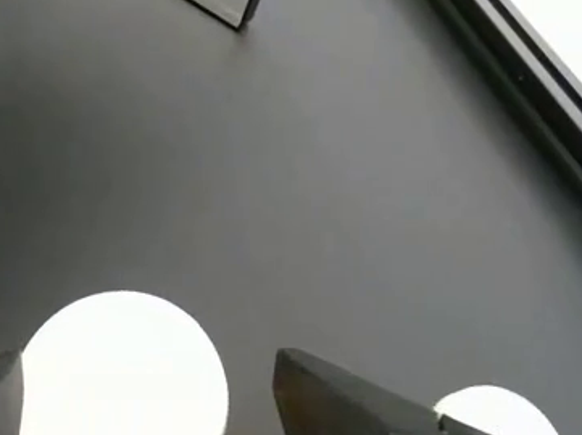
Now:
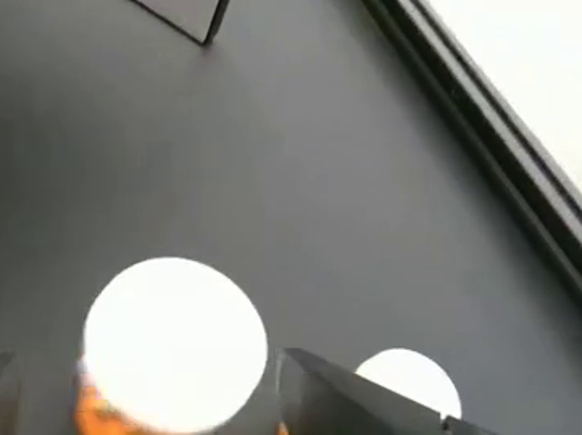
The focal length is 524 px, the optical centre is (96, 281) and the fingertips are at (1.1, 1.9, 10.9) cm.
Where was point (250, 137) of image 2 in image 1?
[288, 132]
